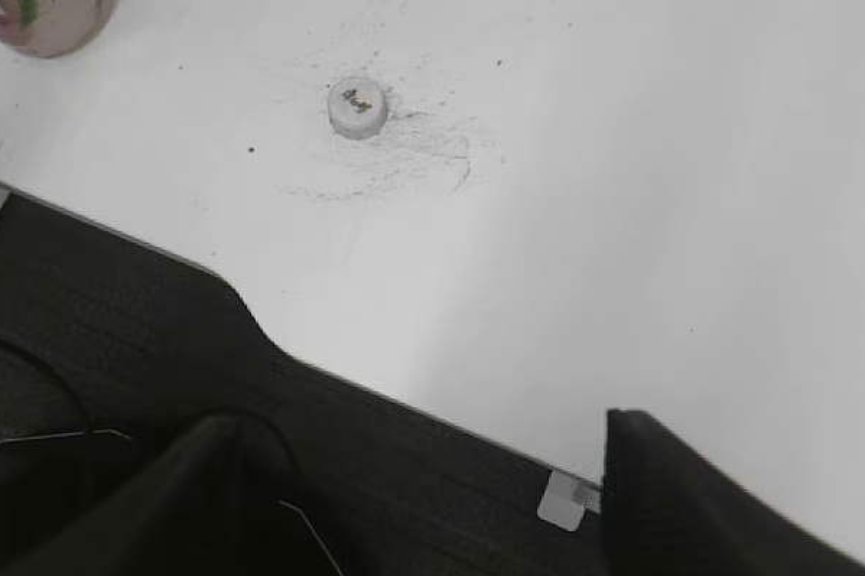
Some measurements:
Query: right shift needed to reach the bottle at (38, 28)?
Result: No.
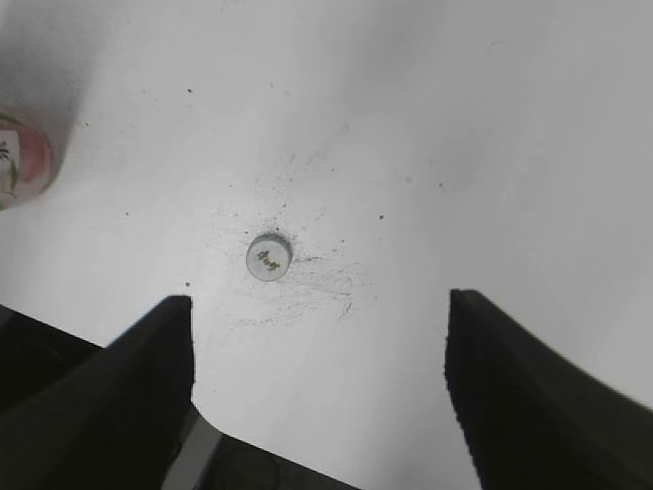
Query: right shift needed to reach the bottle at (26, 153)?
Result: No.
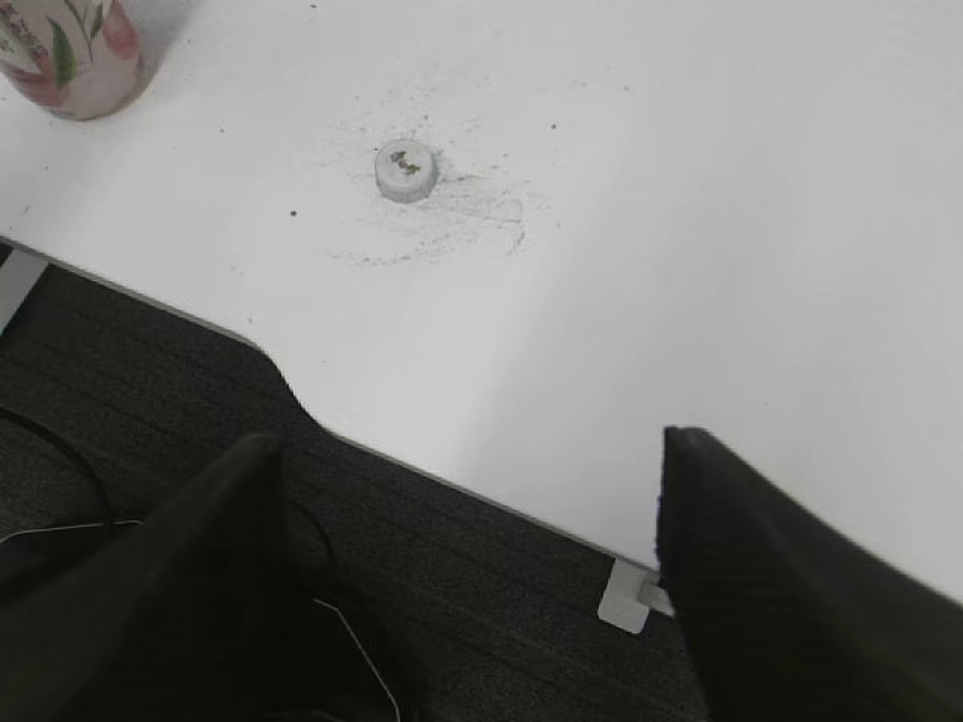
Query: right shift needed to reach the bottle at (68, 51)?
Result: No.
